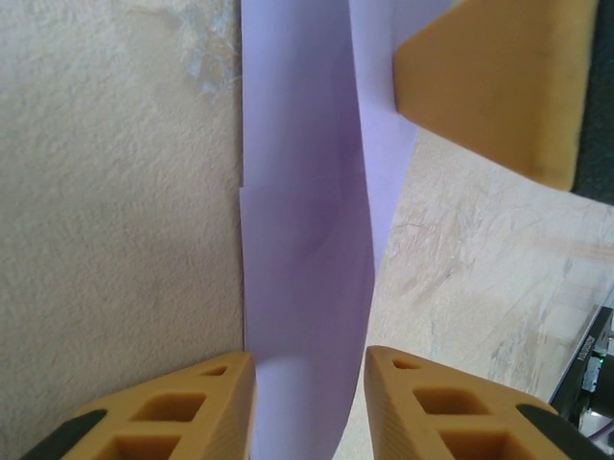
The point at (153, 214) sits 0.073 metres from the camera.
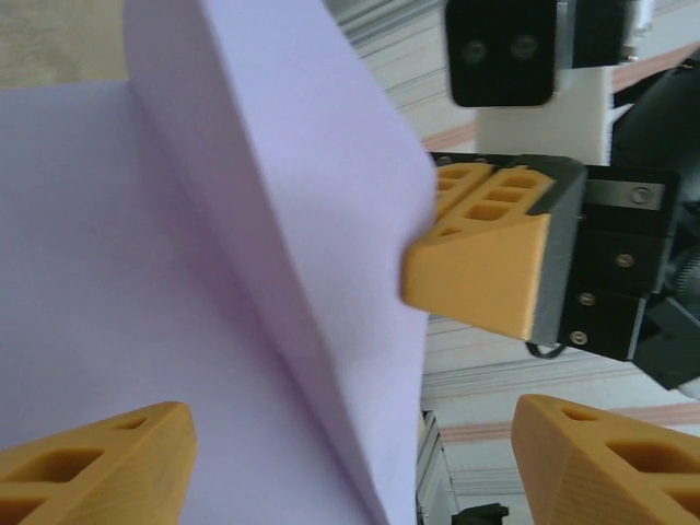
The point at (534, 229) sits 0.106 metres from the camera.
